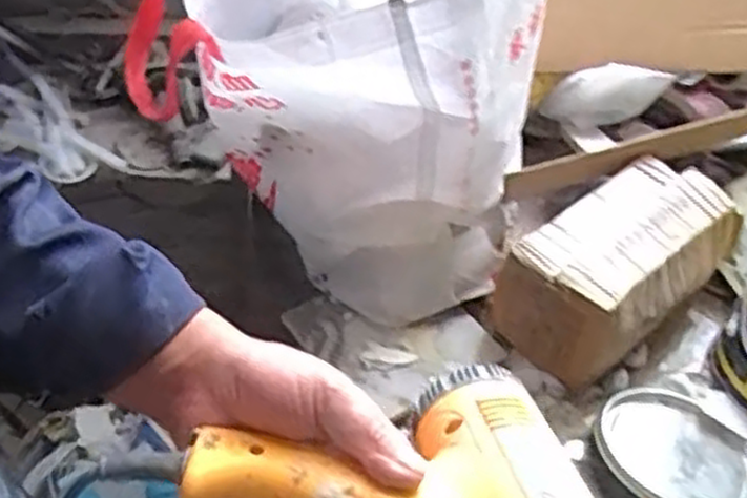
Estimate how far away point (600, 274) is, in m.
0.70
